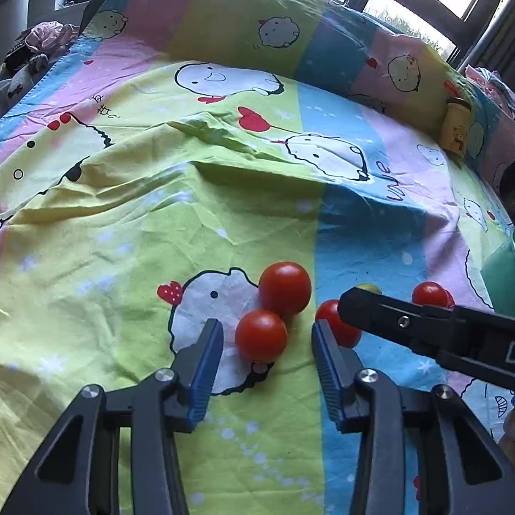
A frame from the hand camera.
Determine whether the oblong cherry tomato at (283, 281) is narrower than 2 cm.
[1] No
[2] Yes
[1] No
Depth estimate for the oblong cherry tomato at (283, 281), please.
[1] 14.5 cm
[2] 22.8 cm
[1] 14.5 cm
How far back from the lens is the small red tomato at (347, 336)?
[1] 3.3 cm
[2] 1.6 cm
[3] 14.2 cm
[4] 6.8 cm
[3] 14.2 cm
